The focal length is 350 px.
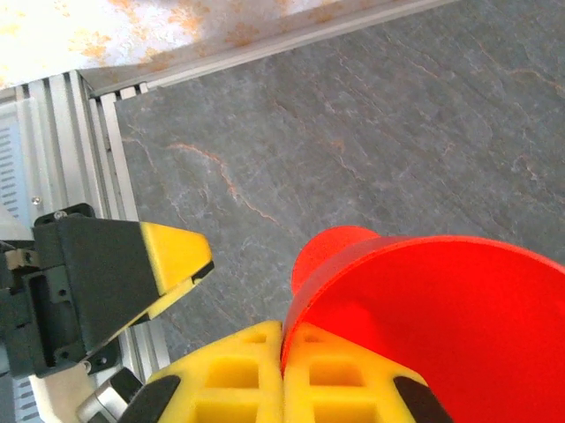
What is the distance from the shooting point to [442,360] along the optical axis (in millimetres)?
115

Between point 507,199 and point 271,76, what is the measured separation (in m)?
0.348

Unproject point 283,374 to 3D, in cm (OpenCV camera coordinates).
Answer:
(0.0, 3.2, 6.5)

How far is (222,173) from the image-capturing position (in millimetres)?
442

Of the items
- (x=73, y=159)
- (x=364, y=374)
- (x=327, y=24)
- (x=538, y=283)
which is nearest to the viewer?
(x=364, y=374)

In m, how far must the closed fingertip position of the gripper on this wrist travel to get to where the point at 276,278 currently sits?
0.308

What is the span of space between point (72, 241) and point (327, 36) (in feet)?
1.582

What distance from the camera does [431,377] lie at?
0.383 feet

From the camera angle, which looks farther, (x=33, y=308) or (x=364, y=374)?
(x=33, y=308)

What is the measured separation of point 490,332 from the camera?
0.343 ft

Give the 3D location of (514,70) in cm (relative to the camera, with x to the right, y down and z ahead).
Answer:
(32.1, -19.5, 48.0)

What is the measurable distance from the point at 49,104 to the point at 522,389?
23.46 inches

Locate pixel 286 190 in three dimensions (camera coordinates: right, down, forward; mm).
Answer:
(0, -22, 432)

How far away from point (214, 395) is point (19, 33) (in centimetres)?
55.1

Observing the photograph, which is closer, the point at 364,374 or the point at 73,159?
the point at 364,374

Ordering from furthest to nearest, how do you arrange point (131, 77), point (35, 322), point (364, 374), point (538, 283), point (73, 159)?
point (131, 77) > point (73, 159) > point (35, 322) > point (538, 283) > point (364, 374)

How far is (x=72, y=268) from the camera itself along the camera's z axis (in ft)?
0.480

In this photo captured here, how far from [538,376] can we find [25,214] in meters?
0.524

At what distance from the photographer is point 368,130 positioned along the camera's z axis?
0.455 meters

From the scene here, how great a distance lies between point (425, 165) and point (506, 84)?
17.7cm

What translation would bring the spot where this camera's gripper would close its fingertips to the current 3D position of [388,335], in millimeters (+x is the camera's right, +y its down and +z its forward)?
(36, 10, 29)

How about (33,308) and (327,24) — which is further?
(327,24)

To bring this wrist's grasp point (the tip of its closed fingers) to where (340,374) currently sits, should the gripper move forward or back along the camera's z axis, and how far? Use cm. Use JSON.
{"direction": "back", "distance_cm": 2.1}

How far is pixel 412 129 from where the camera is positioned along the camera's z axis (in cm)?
45.4

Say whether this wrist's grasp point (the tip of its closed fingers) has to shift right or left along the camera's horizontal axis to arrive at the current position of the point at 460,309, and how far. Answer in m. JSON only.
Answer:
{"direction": "right", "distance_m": 0.054}

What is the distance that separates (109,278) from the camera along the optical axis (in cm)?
14.9

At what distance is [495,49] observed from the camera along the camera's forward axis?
0.492 meters
